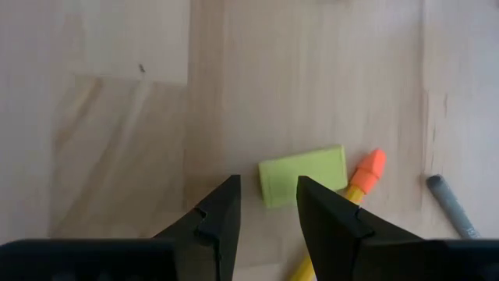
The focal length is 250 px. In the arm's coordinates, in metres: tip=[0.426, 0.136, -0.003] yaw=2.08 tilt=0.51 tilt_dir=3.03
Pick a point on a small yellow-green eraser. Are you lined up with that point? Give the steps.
Small yellow-green eraser: at (320, 164)
Going straight down, the gripper lands at: (270, 185)
Error right in the picture ≈ 0.025 m
Error up in the picture ≈ 0.009 m
Picture right, in the arm's axes = (cos(yaw), sin(yaw)) = (cos(2.08), sin(2.08)) = (-0.487, 0.873)
Picture up, in the arm's axes = (-sin(yaw), cos(yaw)) = (-0.873, -0.487)
Move = error right × picture right + error up × picture up = 0.025 × (-0.487, 0.873) + 0.009 × (-0.873, -0.487) = (-0.020, 0.017) m
Target = tip + move = (0.426, 0.136) + (-0.020, 0.017) = (0.406, 0.153) m
Distance to move = √((-0.020)² + 0.017²) = 0.026 m
Lined up (within 0.02 m)? 0.026 ≥ 0.02, so no
